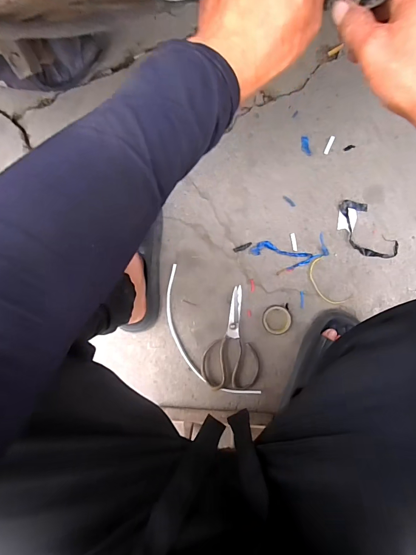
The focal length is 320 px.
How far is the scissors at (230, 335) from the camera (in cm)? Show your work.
Edges: (238, 285), (240, 393)
Physical size across the line of sight ≈ 22.1 cm
Size in the image = √((240 − 238)² + (393 − 285)²) = 108 px
Depth = focal length × physical size / size in the image = 320 × 22.1 / 108 = 65.5 cm
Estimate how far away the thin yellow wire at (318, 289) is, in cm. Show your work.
Edges: (312, 261), (341, 305)
Physical size across the line of sight ≈ 10.6 cm
Size in the image = √((341 − 312)² + (305 − 261)²) = 53 px
Depth = focal length × physical size / size in the image = 320 × 10.6 / 53 = 64.0 cm
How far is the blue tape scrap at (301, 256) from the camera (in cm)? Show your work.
Edges: (251, 254), (326, 246)
Physical size across the line of sight ≈ 15.1 cm
Size in the image = √((326 − 251)² + (254 − 246)²) = 75 px
Depth = focal length × physical size / size in the image = 320 × 15.1 / 75 = 64.4 cm
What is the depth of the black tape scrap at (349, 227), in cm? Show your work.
Edges: (343, 200), (391, 258)
Physical size across the line of sight ≈ 15.2 cm
Size in the image = √((391 − 343)² + (258 − 200)²) = 75 px
Depth = focal length × physical size / size in the image = 320 × 15.2 / 75 = 64.9 cm
